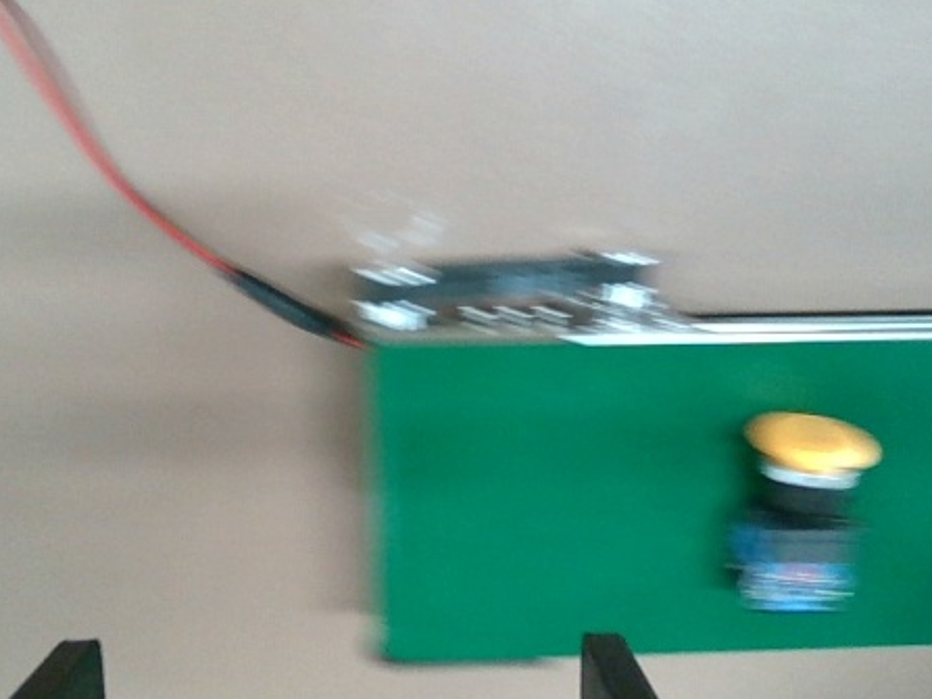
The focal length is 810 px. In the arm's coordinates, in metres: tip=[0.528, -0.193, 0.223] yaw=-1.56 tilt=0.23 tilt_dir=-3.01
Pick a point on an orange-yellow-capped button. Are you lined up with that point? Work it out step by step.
Orange-yellow-capped button: pixel (805, 443)
Going straight down, the gripper lands at: (360, 373)
Gap right in the picture ~ 0.178 m
Gap up in the picture ~ -0.030 m
Picture right, in the arm's axes = (cos(yaw), sin(yaw)) = (cos(-1.56), sin(-1.56)) = (0.011, -1.000)
Picture up, in the arm's axes = (-sin(yaw), cos(yaw)) = (1.000, 0.011)
Move = gap right * picture right + gap up * picture up = 0.178 * (0.011, -1.000) + (-0.030) * (1.000, 0.011) = (-0.028, -0.178) m
Goal = tip + move = (0.528, -0.193) + (-0.028, -0.178) = (0.500, -0.371) m
Length of the move = sqrt((-0.028)**2 + (-0.178)**2) = 0.180 m
Lined up (within 0.02 m)? 0.180 >= 0.02, so no
